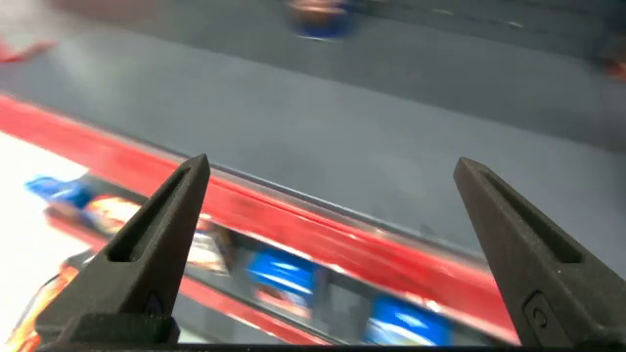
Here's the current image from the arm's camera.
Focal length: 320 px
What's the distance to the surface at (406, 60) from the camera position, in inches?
About 14.4 in from the camera.
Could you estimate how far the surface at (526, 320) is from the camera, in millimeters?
83 mm or so.
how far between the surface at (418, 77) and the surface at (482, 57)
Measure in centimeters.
Close to 9.7 cm.
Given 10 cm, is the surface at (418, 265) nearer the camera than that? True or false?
False
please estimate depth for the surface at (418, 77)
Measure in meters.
About 0.347 m.
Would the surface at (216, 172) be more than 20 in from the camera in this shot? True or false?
False
